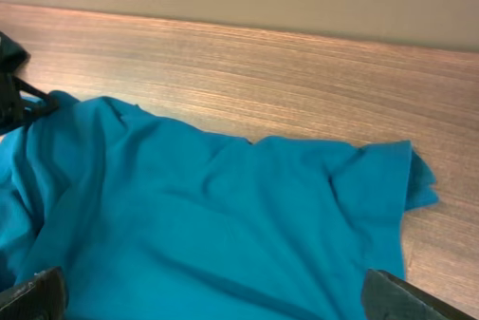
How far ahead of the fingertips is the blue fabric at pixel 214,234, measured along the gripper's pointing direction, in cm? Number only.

25.8

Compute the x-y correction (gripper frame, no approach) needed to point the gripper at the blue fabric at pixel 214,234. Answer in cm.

left by 0.9; down by 17.0

